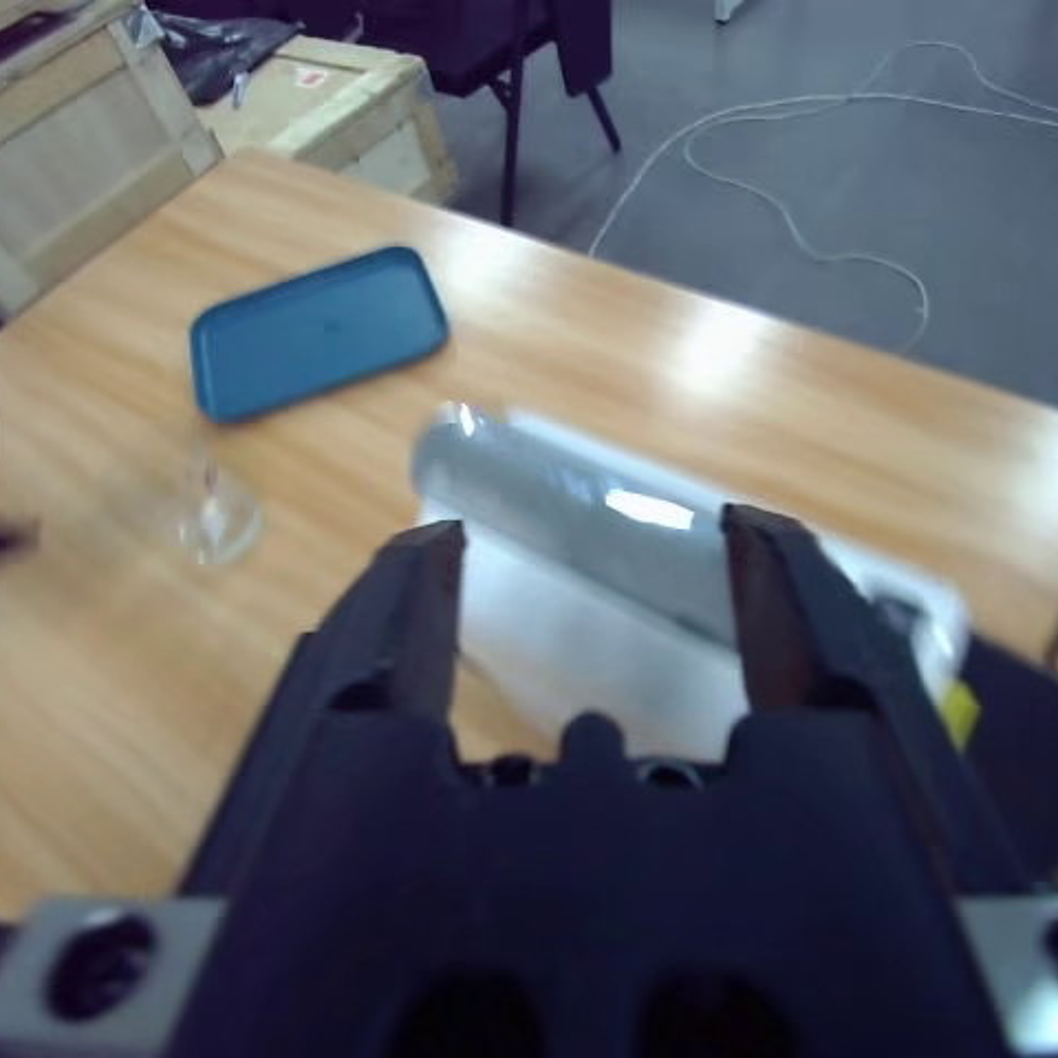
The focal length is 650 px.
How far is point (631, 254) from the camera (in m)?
1.82
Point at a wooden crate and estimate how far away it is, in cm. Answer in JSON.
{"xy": [58, 148], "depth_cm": 83.4}
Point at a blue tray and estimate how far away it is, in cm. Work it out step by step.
Location: (338, 325)
Endpoints: (195, 374), (434, 291)
Size in pixels = √((434 − 195)² + (374 − 291)²) = 253 px
True size ≈ 23.8 cm
Depth = focal length × true size / size in pixels = 650 × 23.8 / 253 = 61.1 cm
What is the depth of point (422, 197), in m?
1.39
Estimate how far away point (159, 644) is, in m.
0.49
